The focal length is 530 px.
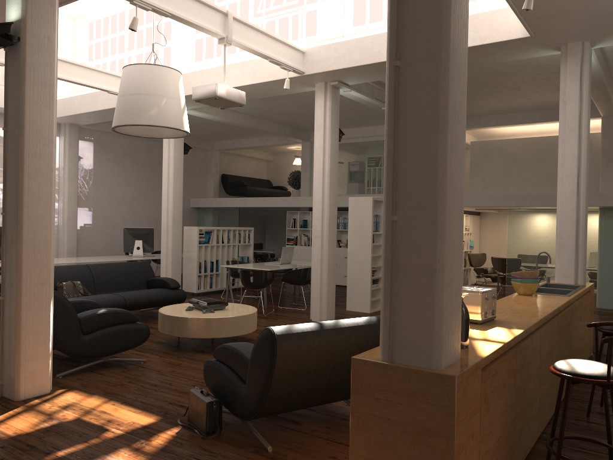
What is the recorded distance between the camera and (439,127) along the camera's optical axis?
10.3 feet

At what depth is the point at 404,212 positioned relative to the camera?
10.7 feet

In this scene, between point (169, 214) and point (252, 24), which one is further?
point (169, 214)

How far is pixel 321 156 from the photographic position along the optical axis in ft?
36.3

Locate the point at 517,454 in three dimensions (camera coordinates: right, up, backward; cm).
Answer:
(173, -184, -434)

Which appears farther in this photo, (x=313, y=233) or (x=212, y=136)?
(x=212, y=136)

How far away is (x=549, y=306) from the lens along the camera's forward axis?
5883 millimetres

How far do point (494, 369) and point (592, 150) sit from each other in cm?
1293

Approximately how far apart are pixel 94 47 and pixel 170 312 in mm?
11412

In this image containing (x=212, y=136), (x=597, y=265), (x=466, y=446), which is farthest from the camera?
(x=212, y=136)

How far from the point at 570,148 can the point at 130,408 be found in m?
7.39

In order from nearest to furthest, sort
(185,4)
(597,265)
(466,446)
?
1. (466,446)
2. (185,4)
3. (597,265)

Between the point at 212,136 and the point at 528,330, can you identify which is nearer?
the point at 528,330

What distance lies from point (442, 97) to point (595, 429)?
420 cm

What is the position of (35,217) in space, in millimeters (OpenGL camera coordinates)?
(-3034, 144, -5945)

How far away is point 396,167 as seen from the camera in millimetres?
3285

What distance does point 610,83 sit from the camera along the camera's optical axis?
11323 millimetres

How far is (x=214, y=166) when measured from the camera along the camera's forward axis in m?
21.7

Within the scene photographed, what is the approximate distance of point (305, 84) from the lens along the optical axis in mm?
11296

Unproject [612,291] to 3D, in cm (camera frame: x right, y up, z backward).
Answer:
(763, -154, -1324)

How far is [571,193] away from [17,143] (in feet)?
25.7

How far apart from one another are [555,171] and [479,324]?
11.9 m

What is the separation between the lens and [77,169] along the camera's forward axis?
1669 cm
